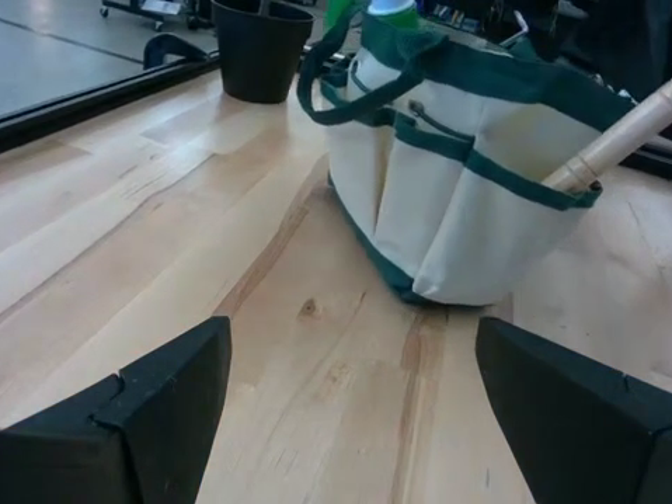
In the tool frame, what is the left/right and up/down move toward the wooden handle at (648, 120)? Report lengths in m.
Just 0.133 m to the right and 0.045 m up.
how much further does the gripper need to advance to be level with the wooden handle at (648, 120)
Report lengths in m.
Around 0.106 m to go.
